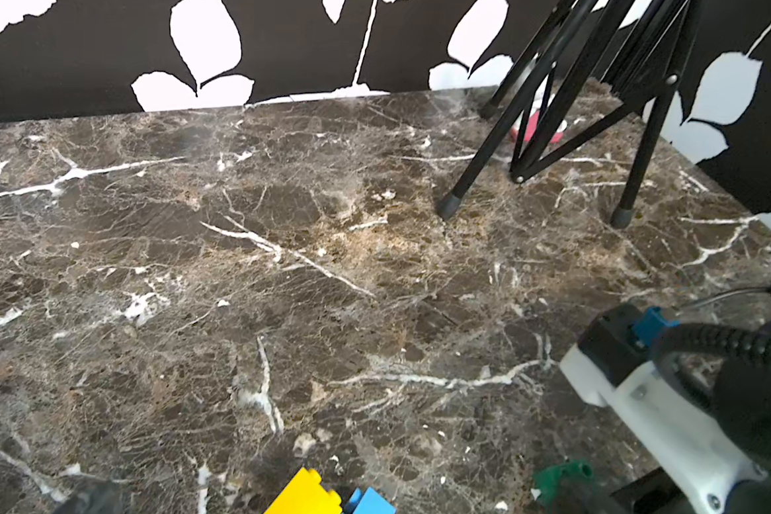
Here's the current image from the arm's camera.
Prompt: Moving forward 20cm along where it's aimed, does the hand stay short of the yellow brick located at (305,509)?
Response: no

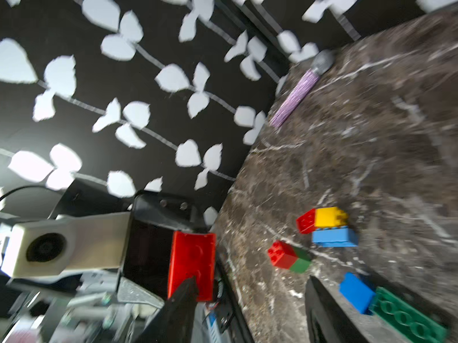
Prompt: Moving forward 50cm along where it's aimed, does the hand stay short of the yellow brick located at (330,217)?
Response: no

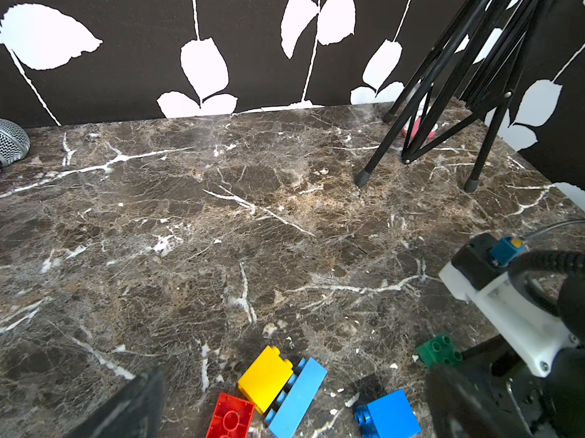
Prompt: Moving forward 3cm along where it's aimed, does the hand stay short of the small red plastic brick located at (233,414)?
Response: yes

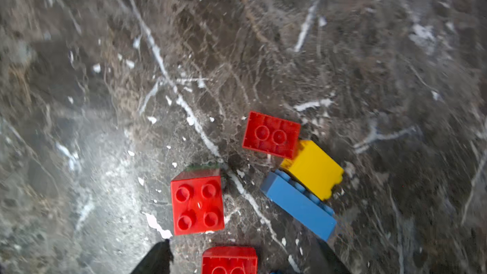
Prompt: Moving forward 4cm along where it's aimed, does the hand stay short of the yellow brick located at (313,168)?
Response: yes

